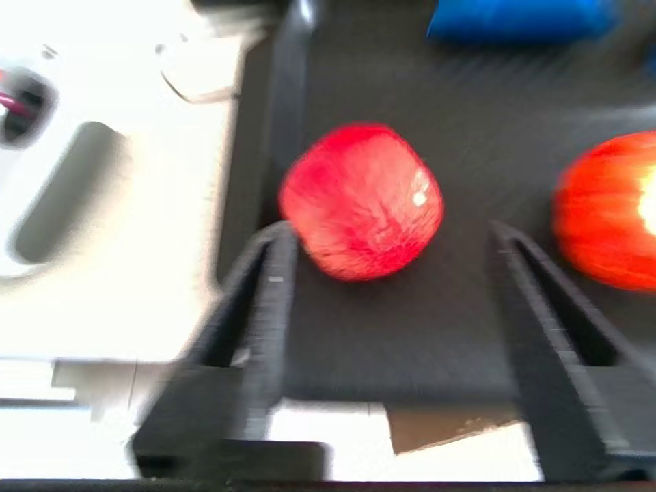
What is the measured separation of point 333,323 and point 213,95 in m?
0.216

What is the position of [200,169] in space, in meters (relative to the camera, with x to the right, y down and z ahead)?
(-0.096, -0.059, 0.343)

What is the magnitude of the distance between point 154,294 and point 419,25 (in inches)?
11.41

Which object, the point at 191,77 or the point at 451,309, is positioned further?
the point at 191,77

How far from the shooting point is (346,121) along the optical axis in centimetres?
32.9

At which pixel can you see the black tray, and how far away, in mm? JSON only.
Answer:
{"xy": [406, 354], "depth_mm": 261}

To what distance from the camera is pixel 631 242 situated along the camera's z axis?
20.5cm

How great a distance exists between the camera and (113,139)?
0.364 metres

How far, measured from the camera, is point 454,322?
0.866 ft

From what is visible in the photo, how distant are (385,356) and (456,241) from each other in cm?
8.6

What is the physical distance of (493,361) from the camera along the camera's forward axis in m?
0.253

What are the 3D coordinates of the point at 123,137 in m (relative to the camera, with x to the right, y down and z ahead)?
(-0.164, -0.087, 0.366)

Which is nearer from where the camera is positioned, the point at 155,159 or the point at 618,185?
the point at 618,185

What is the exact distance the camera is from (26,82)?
0.323m

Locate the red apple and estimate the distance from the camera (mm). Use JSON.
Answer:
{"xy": [362, 199], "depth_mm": 227}

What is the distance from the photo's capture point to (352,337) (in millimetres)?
269

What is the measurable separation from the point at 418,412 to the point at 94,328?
0.723 feet

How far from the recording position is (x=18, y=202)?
0.299m
